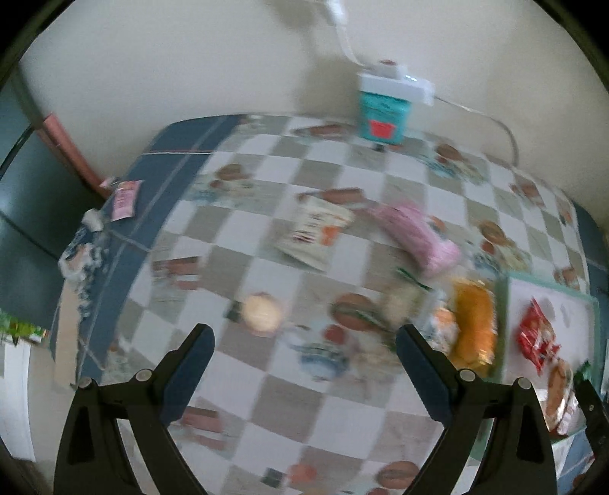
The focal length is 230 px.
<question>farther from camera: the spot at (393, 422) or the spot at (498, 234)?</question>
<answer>The spot at (498, 234), by depth.</answer>
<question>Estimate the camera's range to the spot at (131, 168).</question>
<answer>449 mm or so.</answer>
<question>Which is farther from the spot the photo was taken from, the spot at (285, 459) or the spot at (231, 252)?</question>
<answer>I'd go with the spot at (231, 252).</answer>
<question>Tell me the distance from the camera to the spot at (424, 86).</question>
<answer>Roughly 238 mm.</answer>
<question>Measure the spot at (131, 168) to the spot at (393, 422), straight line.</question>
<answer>They're about 723 mm apart.</answer>
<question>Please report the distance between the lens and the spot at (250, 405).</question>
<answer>The camera is 211 mm from the spot at (250, 405).</answer>
